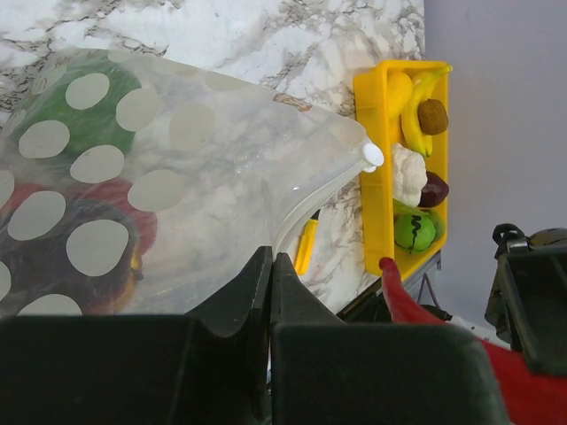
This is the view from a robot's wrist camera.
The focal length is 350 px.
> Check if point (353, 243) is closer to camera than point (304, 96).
no
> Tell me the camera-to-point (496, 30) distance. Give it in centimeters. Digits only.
65
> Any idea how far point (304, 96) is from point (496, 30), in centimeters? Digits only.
46
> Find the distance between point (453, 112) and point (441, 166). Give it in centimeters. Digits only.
14
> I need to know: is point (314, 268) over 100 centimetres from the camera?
no
